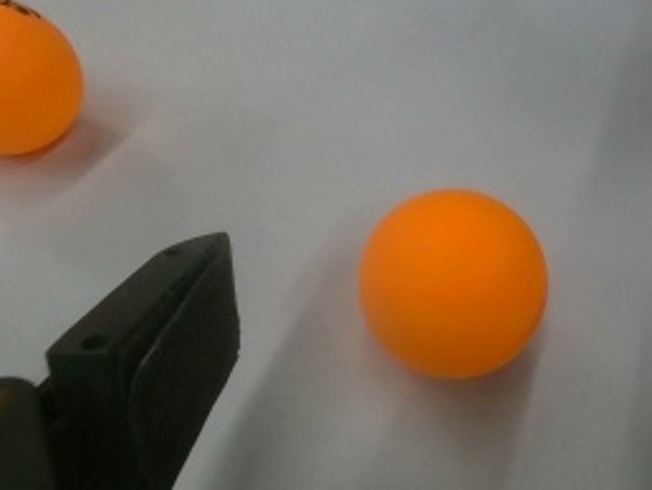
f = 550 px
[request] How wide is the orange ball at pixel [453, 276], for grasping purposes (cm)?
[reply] Measured across, the orange ball at pixel [453, 276] comes to 3.7cm.
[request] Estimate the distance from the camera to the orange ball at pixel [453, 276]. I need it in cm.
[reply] The z-distance from the camera to the orange ball at pixel [453, 276] is 10.1cm.
